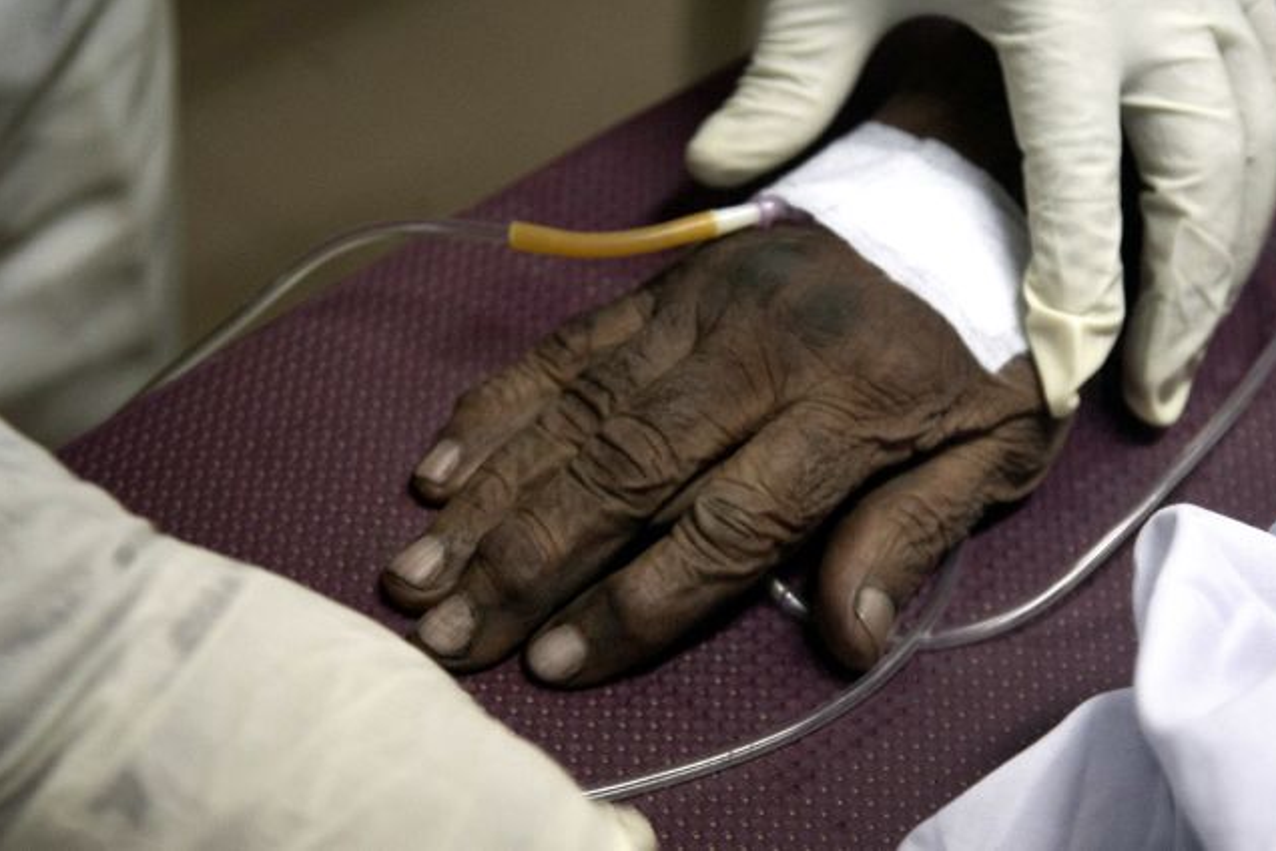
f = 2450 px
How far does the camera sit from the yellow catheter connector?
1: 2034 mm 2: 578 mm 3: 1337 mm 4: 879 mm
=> 2: 578 mm
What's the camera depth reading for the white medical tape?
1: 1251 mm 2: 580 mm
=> 2: 580 mm
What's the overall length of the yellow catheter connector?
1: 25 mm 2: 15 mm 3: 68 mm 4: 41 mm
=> 3: 68 mm
